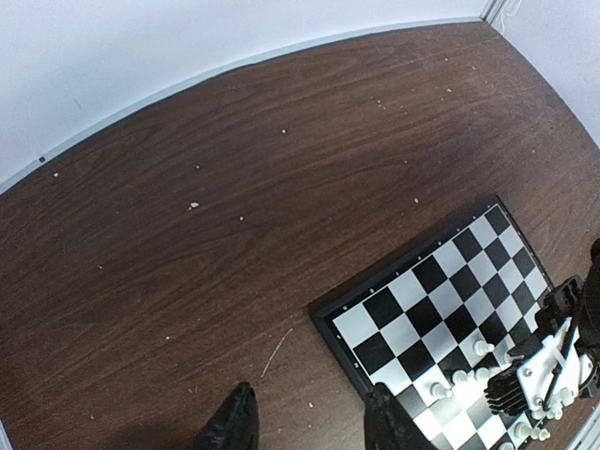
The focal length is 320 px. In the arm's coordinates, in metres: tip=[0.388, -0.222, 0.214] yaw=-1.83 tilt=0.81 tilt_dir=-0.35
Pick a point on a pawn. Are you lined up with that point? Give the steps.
Pawn: pixel (441, 391)
Going straight down, the gripper lands at: (292, 370)
Gap right in the picture ≈ 0.145 m
Gap up in the picture ≈ -0.028 m
Picture right, in the arm's axes = (cos(yaw), sin(yaw)) = (cos(-1.83), sin(-1.83)) = (-0.256, -0.967)
Picture up, in the arm's axes = (-sin(yaw), cos(yaw)) = (0.967, -0.256)
Move = gap right * picture right + gap up * picture up = 0.145 * (-0.256, -0.967) + (-0.028) * (0.967, -0.256) = (-0.064, -0.133) m
New position = tip + move = (0.388, -0.222) + (-0.064, -0.133) = (0.324, -0.355) m
Length of the move = sqrt((-0.064)^2 + (-0.133)^2) = 0.148 m
Lined up (within 0.02 m)? 0.148 >= 0.02, so no
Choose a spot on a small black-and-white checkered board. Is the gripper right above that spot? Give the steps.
Small black-and-white checkered board: pixel (405, 330)
Going straight down, the gripper lands at: (292, 370)
Gap right in the picture ≈ 0.108 m
Gap up in the picture ≈ 0.037 m
Picture right, in the arm's axes = (cos(yaw), sin(yaw)) = (cos(-1.83), sin(-1.83)) = (-0.256, -0.967)
Picture up, in the arm's axes = (-sin(yaw), cos(yaw)) = (0.967, -0.256)
Move = gap right * picture right + gap up * picture up = 0.108 * (-0.256, -0.967) + 0.037 * (0.967, -0.256) = (0.008, -0.114) m
New position = tip + move = (0.388, -0.222) + (0.008, -0.114) = (0.396, -0.336) m
Length of the move = sqrt(0.008^2 + (-0.114)^2) = 0.114 m
Lined up (within 0.02 m)? 0.114 >= 0.02, so no
